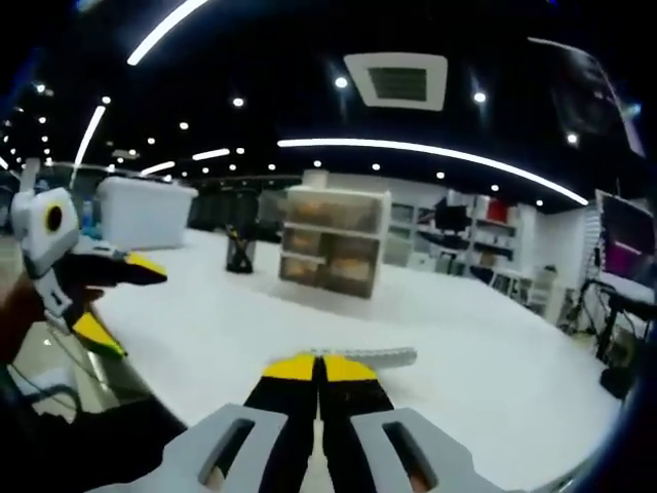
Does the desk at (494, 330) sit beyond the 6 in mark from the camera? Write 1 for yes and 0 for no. 1
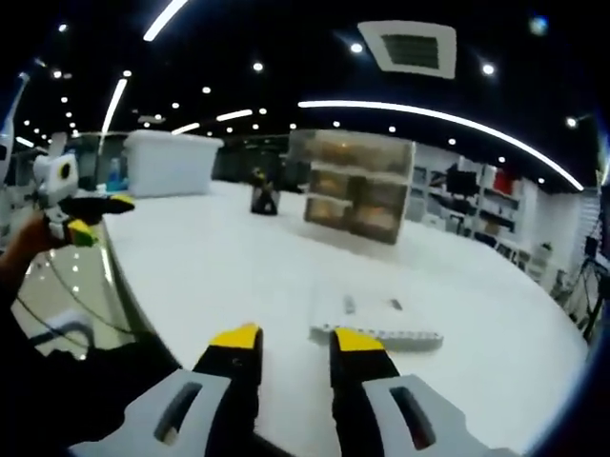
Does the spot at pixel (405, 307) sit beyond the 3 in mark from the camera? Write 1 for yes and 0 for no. 1
